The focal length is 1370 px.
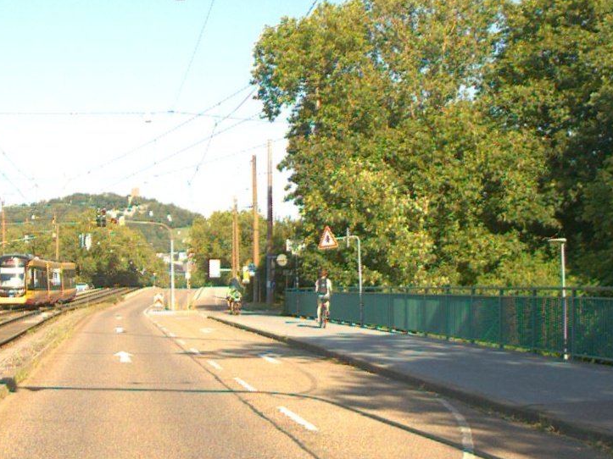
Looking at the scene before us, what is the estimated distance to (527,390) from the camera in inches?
778

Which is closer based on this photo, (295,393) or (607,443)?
(607,443)

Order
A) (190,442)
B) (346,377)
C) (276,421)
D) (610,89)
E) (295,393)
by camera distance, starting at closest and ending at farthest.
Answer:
(190,442) → (276,421) → (295,393) → (346,377) → (610,89)

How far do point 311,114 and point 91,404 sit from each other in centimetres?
5778

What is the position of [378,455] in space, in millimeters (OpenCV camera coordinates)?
(682, 2058, 13149)

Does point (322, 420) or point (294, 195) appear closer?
point (322, 420)

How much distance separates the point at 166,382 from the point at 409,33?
5572 centimetres

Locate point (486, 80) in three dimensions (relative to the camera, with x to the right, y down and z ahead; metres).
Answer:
(9.21, -7.34, 72.58)

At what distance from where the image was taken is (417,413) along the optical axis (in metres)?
17.9

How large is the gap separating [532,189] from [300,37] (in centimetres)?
1355

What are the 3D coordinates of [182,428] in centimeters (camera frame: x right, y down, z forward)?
(-138, 212, 1523)

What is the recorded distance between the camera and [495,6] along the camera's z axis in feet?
238

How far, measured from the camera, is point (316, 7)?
8058 centimetres

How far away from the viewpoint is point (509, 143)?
69977mm

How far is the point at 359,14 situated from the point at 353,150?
11481 mm

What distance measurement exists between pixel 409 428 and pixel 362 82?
54938 mm

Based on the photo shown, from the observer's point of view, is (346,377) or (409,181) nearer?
(346,377)

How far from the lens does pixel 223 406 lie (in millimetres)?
18323

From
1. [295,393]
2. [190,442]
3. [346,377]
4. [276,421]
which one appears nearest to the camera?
[190,442]

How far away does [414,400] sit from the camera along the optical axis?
66.3 ft

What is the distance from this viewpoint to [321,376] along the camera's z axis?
2543cm

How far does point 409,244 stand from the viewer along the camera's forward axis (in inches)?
2344

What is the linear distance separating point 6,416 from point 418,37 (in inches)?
2545
